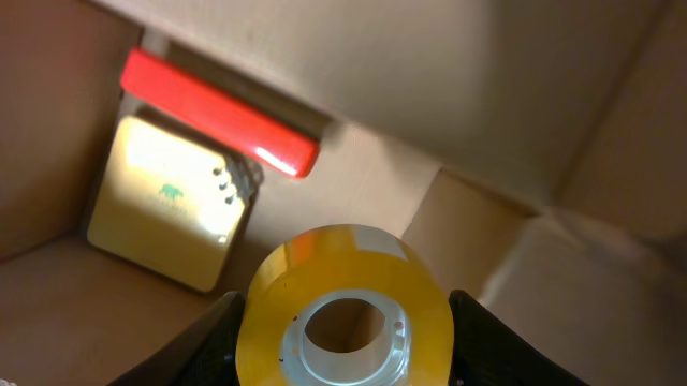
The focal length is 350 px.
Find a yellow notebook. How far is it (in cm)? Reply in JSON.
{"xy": [170, 207], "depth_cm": 19.5}
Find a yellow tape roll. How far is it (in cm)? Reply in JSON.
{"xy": [345, 262], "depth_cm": 7.9}
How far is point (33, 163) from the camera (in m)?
0.156
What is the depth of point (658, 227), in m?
0.213
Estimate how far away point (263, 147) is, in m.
0.163
